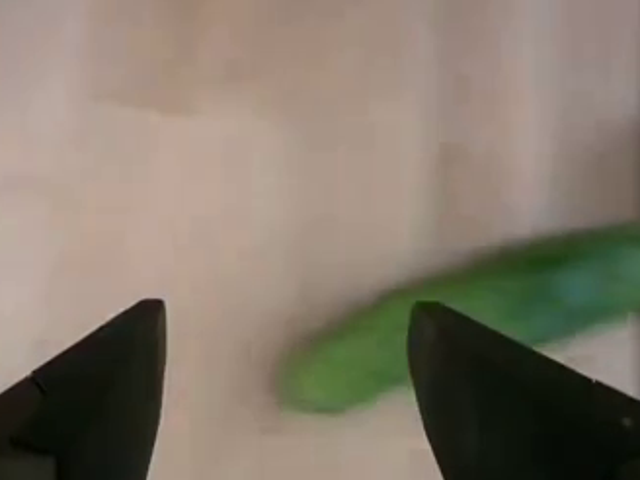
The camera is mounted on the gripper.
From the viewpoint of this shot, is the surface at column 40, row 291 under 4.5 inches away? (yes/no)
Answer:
no
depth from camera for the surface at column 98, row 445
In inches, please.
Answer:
approx. 2.8 inches
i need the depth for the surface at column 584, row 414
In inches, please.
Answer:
approx. 2.8 inches
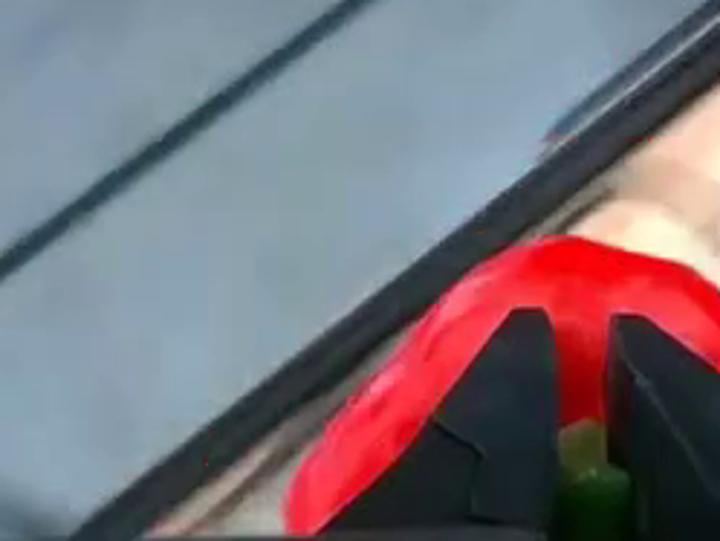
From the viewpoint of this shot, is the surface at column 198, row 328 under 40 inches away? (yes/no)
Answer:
no
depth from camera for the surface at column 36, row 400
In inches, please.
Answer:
approx. 70.9 inches
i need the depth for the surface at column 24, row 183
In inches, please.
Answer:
approx. 83.6 inches
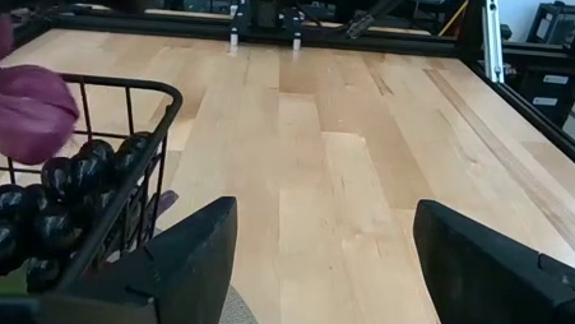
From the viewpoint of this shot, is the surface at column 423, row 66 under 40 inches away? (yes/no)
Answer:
yes
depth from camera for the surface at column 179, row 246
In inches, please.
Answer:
approx. 3.0 inches
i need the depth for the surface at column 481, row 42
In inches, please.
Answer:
approx. 30.1 inches
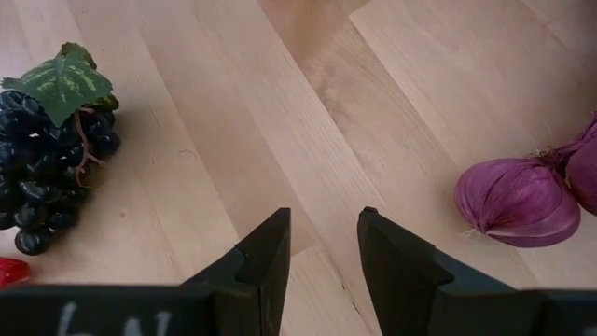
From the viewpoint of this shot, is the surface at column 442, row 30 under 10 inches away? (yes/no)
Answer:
yes
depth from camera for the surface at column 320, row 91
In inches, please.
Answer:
approx. 8.1 inches
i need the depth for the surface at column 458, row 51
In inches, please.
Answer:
approx. 7.6 inches
